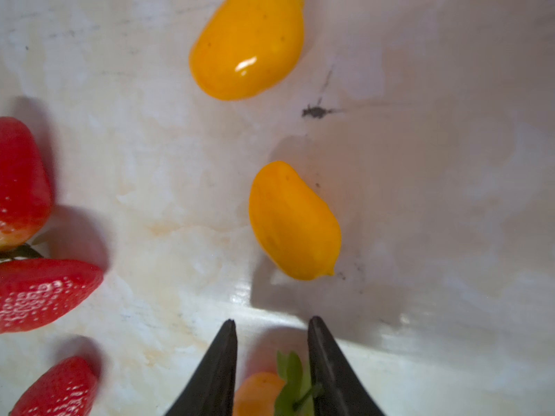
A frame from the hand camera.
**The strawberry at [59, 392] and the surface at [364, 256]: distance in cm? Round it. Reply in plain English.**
My estimate is 17 centimetres.

